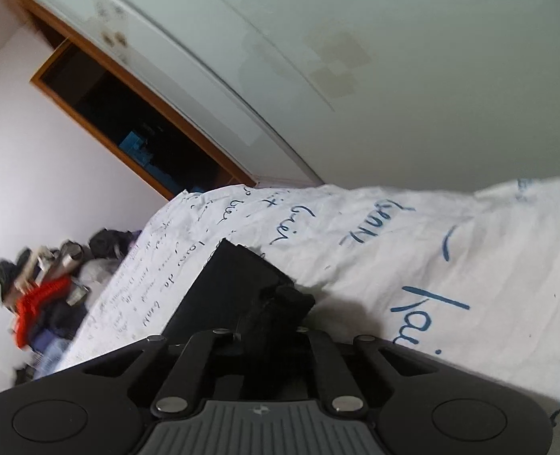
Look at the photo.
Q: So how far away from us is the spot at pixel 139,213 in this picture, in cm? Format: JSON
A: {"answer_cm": 242.1}
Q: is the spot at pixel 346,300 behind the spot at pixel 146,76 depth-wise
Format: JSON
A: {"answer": false}
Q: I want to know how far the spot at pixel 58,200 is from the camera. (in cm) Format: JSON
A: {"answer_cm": 206.7}
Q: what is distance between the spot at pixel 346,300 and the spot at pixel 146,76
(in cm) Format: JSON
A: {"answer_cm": 146.5}
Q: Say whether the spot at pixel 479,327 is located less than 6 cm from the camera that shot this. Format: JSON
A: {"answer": false}
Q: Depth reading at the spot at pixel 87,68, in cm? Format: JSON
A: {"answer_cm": 234.5}
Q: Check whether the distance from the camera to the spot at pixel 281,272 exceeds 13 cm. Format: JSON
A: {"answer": true}
